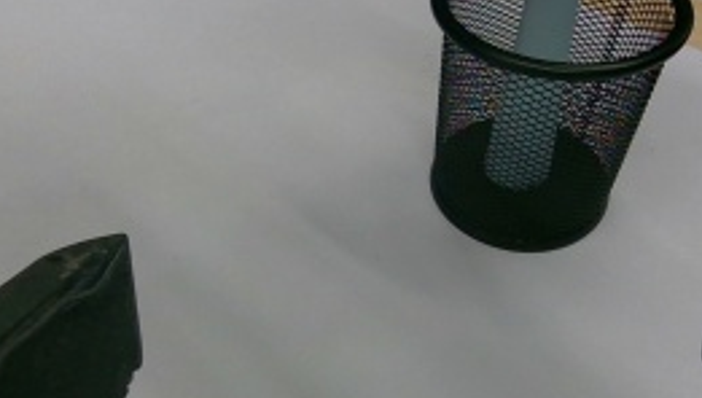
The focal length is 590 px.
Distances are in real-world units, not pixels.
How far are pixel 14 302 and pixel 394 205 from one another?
220 mm

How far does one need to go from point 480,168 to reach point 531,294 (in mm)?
58

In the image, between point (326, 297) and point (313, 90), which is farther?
point (313, 90)

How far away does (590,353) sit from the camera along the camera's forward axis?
0.221m

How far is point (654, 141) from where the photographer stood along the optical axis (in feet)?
0.970

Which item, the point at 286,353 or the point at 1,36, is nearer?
the point at 286,353

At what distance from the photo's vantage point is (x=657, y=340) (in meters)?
0.224

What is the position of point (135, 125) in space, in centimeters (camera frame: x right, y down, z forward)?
(-11.7, -4.0, 32.4)

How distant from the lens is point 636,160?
287mm

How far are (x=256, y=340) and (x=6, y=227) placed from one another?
14.0cm

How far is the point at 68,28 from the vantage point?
0.391m

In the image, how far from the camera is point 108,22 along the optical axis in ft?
1.290

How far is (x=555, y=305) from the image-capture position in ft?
0.776

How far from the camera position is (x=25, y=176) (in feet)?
0.990

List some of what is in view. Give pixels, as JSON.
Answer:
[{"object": "black mesh cup", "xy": [552, 122]}]

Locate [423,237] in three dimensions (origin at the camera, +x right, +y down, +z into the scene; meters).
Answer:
(0.033, 0.018, 0.263)

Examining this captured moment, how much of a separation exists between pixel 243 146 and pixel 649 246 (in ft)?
0.662
